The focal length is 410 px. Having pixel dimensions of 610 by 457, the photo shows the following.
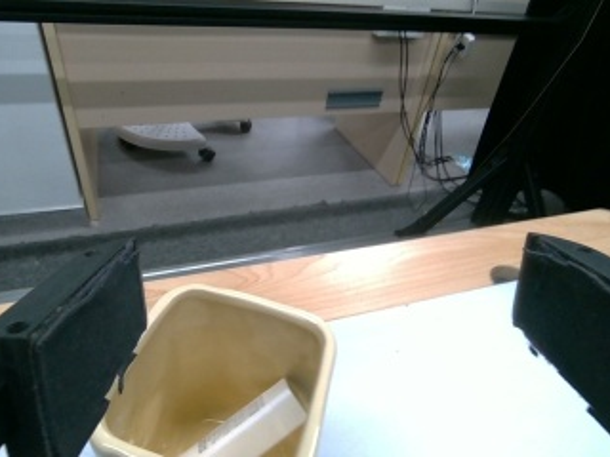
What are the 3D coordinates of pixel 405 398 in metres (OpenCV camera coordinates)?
(0.068, 0.116, 0.283)

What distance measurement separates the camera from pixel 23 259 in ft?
3.831

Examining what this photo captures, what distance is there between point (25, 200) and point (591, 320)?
145.4cm

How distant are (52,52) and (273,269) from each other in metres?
0.985

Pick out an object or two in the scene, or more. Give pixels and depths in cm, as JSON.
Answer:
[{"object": "light wooden desk", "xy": [264, 65], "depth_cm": 124.0}, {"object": "container", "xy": [216, 379], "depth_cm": 22.3}, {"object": "wooden strip", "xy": [378, 273], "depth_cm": 41.0}, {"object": "pale flat box", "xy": [250, 429], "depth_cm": 19.2}]

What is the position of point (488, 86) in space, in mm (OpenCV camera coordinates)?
(697, -540, 1596)

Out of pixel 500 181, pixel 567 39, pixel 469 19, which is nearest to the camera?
pixel 469 19

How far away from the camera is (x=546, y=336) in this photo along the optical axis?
0.281 ft

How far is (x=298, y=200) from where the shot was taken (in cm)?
160.1

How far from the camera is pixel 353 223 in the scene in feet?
5.024

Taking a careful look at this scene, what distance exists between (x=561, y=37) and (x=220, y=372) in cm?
136.3

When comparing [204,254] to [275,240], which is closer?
[204,254]

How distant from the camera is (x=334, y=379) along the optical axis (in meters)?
0.288

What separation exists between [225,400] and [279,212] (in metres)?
1.301

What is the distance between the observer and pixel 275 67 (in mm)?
1256

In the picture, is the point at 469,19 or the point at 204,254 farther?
the point at 204,254

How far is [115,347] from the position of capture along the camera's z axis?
0.077 metres

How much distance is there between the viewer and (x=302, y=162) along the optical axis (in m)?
1.841
